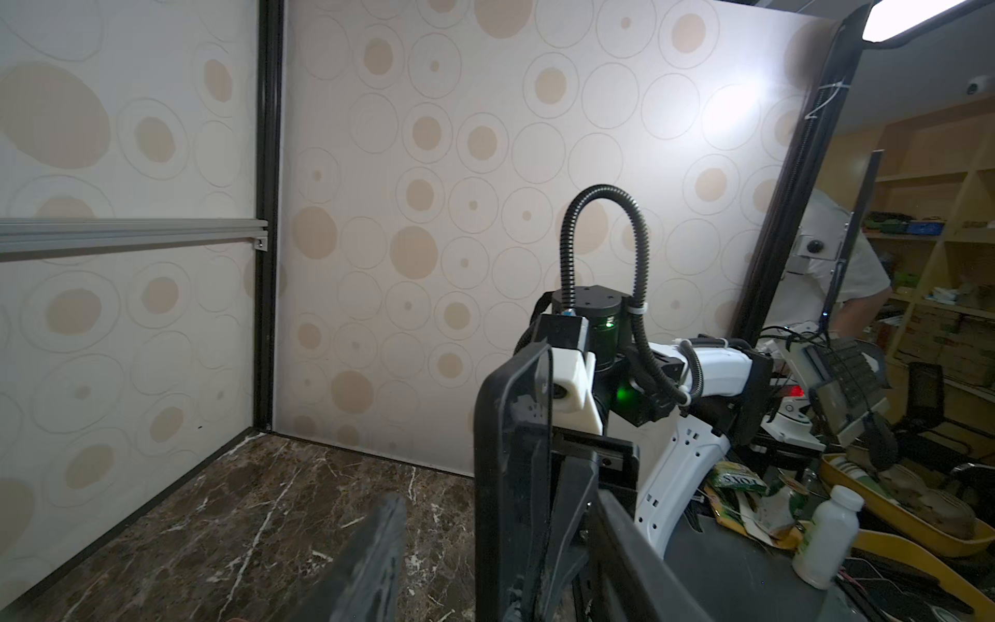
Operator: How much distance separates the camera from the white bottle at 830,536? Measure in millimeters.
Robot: Approximately 635 millimeters
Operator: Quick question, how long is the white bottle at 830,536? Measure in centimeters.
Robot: Approximately 18.9 centimeters
